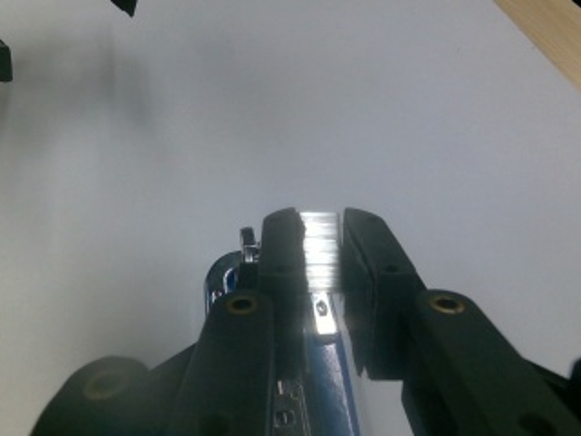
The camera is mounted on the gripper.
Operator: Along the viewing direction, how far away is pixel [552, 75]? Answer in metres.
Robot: 0.279 m
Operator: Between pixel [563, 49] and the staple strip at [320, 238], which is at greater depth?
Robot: pixel [563, 49]
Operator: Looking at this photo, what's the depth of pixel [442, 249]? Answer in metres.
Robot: 0.201 m
